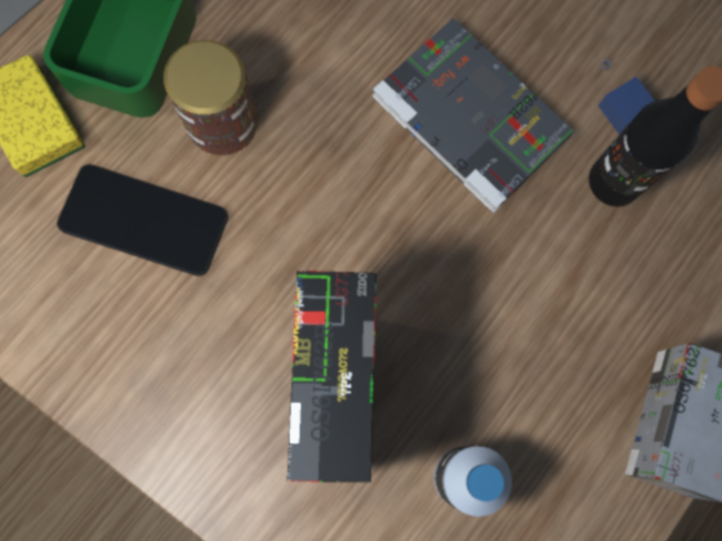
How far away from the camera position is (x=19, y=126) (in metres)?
0.794

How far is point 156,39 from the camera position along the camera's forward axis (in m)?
0.846

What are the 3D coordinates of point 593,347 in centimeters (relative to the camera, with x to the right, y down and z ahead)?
(24.2, 8.0, 78.4)

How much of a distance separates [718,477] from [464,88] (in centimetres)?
46.7

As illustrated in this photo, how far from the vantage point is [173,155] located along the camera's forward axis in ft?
2.693

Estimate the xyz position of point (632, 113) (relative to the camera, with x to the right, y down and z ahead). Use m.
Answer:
(0.293, -0.169, 0.815)

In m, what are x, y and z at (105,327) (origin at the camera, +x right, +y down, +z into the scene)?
(-0.251, 0.057, 0.779)

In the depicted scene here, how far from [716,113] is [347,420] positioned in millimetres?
578

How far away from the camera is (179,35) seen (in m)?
0.820

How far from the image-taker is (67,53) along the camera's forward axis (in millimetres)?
817

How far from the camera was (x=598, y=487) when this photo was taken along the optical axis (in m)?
0.752

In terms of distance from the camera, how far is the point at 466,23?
0.863m

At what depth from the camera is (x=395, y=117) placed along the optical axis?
2.739 ft

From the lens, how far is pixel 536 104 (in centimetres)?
82.5

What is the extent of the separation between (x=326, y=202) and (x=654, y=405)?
39.1cm

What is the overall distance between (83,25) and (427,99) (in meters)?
0.365
